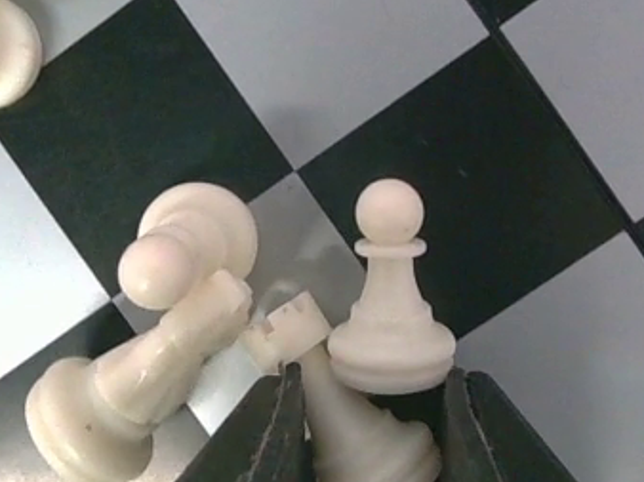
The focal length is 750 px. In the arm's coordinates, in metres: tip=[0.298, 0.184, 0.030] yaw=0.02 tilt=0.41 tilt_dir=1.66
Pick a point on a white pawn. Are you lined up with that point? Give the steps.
White pawn: at (387, 351)
Going straight down, the gripper lands at: (373, 414)
Error right in the image ≈ 0.002 m
Error up in the image ≈ 0.010 m
Image right, in the arm's axes = (cos(yaw), sin(yaw)) = (cos(0.02), sin(0.02)) = (1.000, 0.020)
Image up, in the arm's axes = (-sin(yaw), cos(yaw)) = (-0.020, 1.000)
Move = error right · image right + error up · image up = 0.002 · (1.000, 0.020) + 0.010 · (-0.020, 1.000) = (0.002, 0.010) m
New position = tip + move = (0.298, 0.184) + (0.002, 0.010) = (0.300, 0.194) m
Distance to move = √(0.002² + 0.010²) = 0.010 m
Lined up (within 0.02 m)? 0.010 < 0.02, so yes
